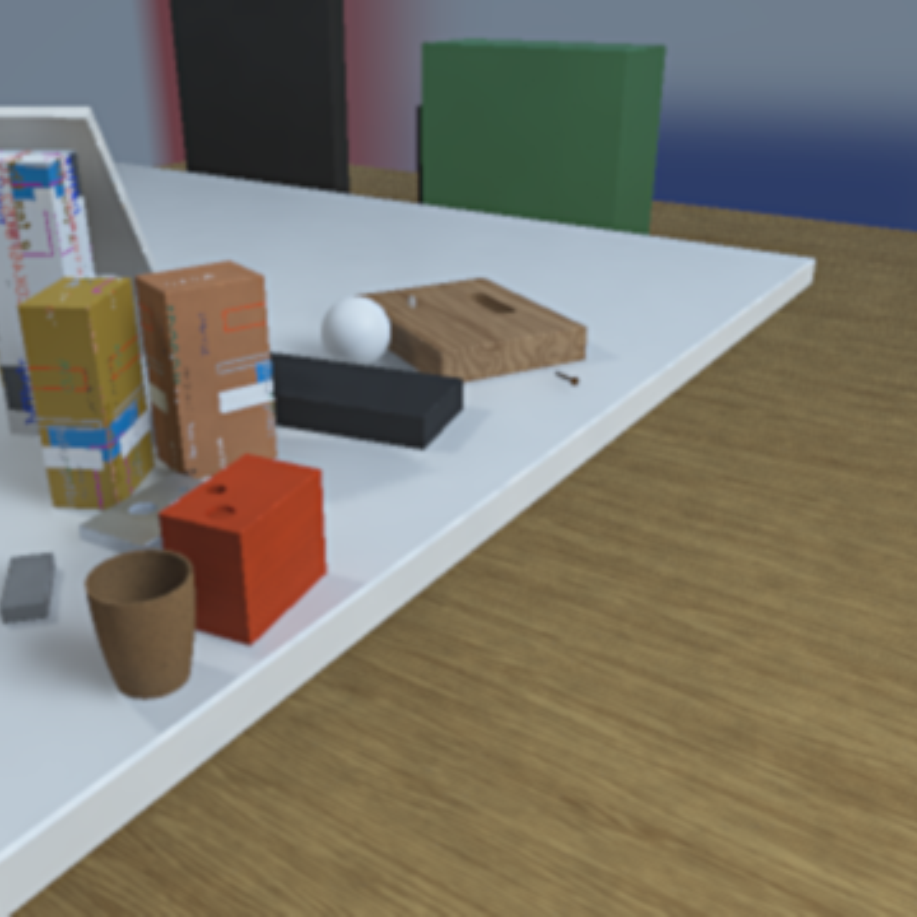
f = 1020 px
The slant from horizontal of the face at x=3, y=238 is 90 deg.
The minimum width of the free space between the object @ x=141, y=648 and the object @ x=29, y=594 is 2.4 inches.
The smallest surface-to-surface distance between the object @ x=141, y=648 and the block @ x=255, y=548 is 0.6 inches.
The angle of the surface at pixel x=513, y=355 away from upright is 1 deg.
